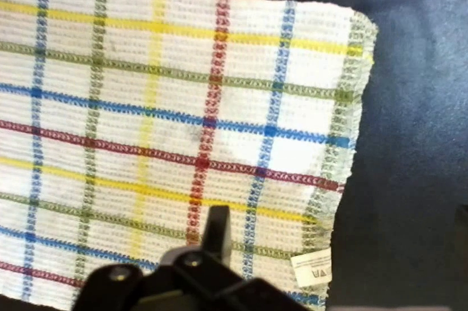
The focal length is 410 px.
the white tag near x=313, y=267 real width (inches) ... 1
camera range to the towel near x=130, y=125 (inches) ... 12
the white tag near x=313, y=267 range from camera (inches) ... 11
